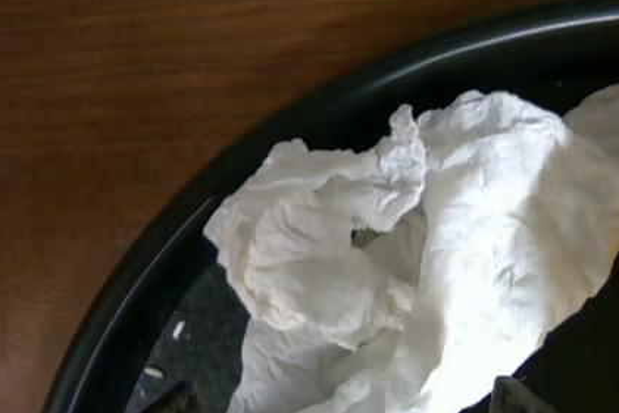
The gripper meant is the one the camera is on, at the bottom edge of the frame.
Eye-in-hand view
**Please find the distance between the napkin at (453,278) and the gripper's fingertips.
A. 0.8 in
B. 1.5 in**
B.

